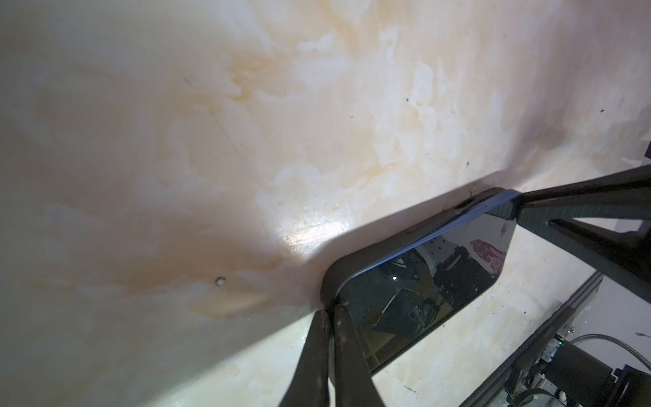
Q1. If you measured straight from the point at x=417, y=160 to the black phone case at x=405, y=241 with a ruler, what would you get in centimeters? Roughly is fine. Return JSON.
A1. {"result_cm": 4}

Q2. Does the point at x=281, y=134 lie farther from the camera than the black phone case at x=405, y=241? Return JSON.
A2. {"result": false}

Q3. Find the real distance, not the image one, between the point at x=310, y=33 and the point at x=267, y=73. [centimeters] Roughly is fine. Return JSON.
A3. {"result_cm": 2}

Q4. How far from the camera would you say the point at x=188, y=282 is in centimeters? Roughly is fine. Return JSON.
A4. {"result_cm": 7}

Q5. Estimate, in the real 3D scene, the distance from the point at x=432, y=135 to the point at x=482, y=340. [centimeters] Roughly is fine. Return JSON.
A5. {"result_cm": 22}

